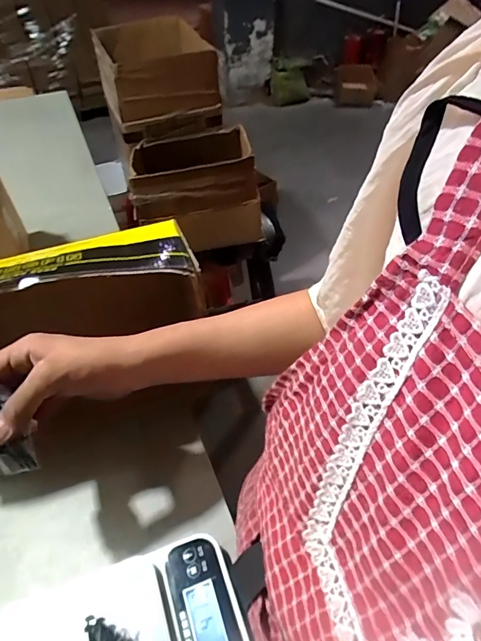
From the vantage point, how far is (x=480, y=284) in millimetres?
172

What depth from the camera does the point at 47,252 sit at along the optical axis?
1.374ft

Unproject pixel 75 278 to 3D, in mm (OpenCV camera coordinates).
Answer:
(-142, -36, 362)

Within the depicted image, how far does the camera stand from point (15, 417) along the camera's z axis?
32.0 cm

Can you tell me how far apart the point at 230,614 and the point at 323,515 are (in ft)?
0.693

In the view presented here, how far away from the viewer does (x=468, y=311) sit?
0.576ft

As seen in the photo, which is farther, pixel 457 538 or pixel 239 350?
pixel 239 350

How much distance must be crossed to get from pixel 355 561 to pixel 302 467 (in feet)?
0.172

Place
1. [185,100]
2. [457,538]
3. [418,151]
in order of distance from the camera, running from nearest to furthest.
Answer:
[457,538] → [418,151] → [185,100]

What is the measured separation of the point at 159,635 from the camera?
359 millimetres

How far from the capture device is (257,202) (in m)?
1.068

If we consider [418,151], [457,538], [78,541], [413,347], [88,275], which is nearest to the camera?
[457,538]

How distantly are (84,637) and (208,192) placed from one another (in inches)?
34.08

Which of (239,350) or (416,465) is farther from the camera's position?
(239,350)

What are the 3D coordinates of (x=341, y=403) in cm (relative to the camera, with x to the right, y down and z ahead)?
(5.1, 4.2, 22.0)

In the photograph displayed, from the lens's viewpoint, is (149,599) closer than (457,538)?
No

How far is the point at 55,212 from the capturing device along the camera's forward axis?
855mm

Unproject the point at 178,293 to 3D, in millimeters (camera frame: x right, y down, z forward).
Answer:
(-60, -27, 410)

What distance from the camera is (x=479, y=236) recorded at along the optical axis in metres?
0.178

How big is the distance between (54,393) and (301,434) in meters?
0.199

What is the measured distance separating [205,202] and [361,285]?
30.53 inches

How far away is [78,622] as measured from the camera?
1.160 ft

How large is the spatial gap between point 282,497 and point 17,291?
0.874 feet
